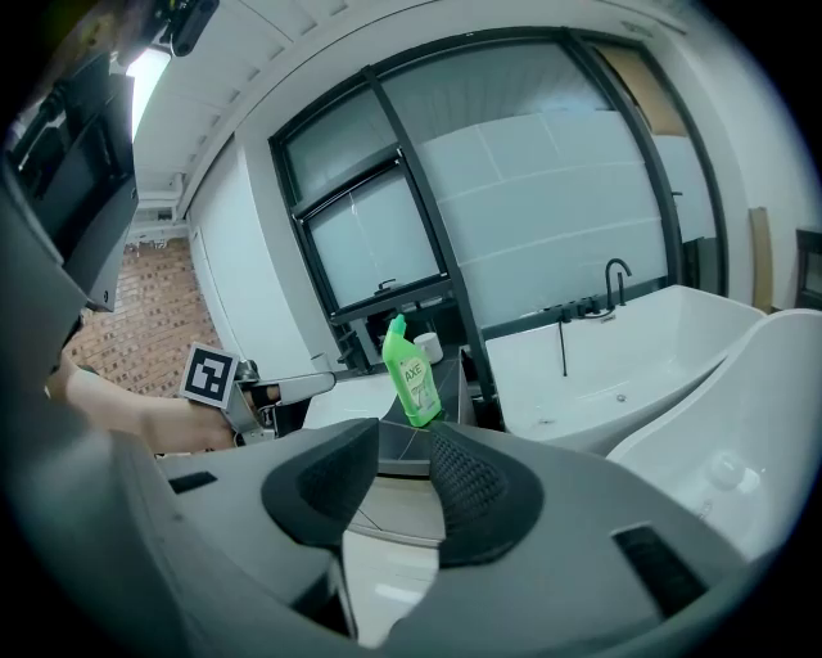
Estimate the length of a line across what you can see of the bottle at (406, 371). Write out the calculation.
Real size ~ 8.3 cm
Endpoints: (392, 378), (429, 363)
Apparent size = sqrt((429 - 392)**2 + (378 - 363)**2) = 40 px
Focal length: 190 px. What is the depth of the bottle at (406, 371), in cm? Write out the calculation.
Distance from the camera = focal length * real size / apparent size = 190 * 8.3 / 40 = 39.4 cm
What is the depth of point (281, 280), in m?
1.062
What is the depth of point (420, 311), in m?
1.264
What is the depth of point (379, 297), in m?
1.244
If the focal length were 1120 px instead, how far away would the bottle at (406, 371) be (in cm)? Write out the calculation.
Distance from the camera = focal length * real size / apparent size = 1120 * 8.3 / 40 = 232.4 cm
